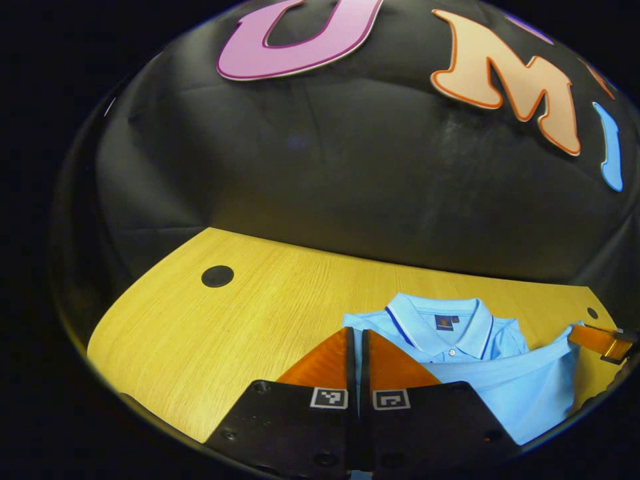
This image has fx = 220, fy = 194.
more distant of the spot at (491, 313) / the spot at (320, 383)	the spot at (491, 313)
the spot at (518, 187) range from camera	0.207 m
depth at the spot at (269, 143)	0.284 m
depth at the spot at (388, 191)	0.279 m
